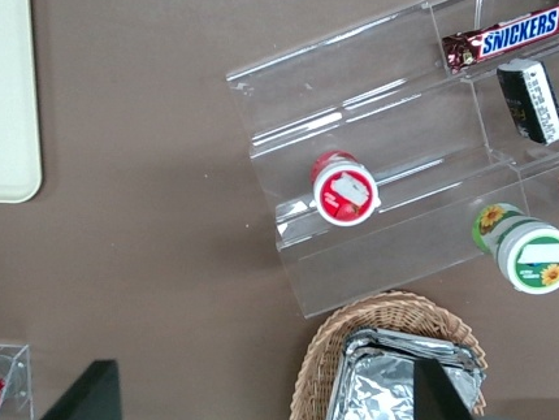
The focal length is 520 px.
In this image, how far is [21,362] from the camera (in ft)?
2.182

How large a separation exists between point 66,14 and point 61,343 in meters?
0.390

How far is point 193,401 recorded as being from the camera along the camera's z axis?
0.677 metres

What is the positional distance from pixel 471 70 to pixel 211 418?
1.735ft

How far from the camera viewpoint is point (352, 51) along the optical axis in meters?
0.545

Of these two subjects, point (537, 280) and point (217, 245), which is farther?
point (217, 245)

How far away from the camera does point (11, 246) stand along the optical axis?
0.625 metres

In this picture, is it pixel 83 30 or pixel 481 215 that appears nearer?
pixel 481 215

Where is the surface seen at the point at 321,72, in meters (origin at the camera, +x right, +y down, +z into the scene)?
(0.046, -0.150, 0.551)

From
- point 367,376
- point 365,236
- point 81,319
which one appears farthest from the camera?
point 81,319

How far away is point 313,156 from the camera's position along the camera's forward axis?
580 mm

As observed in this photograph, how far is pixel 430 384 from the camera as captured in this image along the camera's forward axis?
0.125 meters

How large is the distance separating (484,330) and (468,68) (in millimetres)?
326

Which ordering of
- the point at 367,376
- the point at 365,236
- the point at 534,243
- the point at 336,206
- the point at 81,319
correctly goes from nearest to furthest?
the point at 534,243 < the point at 336,206 < the point at 365,236 < the point at 367,376 < the point at 81,319

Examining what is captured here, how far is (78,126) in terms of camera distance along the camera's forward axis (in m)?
0.581

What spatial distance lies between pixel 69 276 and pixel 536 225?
1.694 ft

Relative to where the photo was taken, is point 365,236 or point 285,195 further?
point 285,195

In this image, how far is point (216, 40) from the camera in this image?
550mm

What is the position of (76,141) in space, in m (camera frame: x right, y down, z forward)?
(-0.226, -0.077, 0.586)

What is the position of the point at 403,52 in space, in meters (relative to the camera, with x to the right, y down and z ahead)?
(0.134, -0.170, 0.546)

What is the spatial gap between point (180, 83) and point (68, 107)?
0.125m

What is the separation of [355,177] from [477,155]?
23.6 cm

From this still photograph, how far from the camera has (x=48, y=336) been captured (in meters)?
0.660
